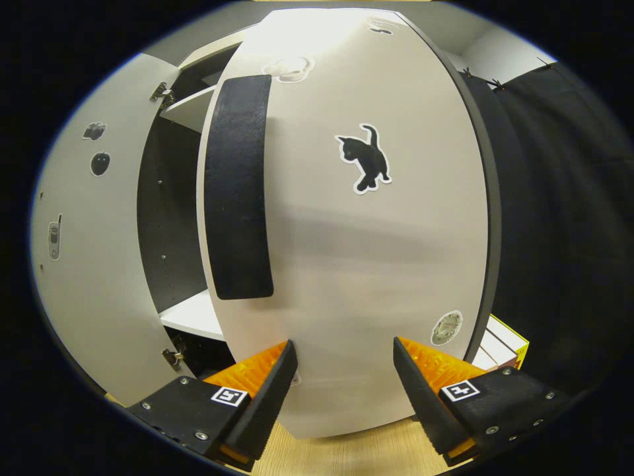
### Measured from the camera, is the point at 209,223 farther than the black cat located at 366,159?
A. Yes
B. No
B. No

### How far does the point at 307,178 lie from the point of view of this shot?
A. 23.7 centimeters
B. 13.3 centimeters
B. 13.3 centimeters

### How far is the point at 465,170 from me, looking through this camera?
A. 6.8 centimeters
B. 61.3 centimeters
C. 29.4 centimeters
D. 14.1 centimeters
D. 14.1 centimeters

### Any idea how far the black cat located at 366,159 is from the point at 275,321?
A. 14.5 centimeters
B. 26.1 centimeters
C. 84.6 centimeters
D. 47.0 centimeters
A. 14.5 centimeters

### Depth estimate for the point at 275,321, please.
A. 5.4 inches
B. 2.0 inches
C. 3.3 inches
A. 5.4 inches

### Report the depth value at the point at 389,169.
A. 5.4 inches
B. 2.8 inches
A. 5.4 inches

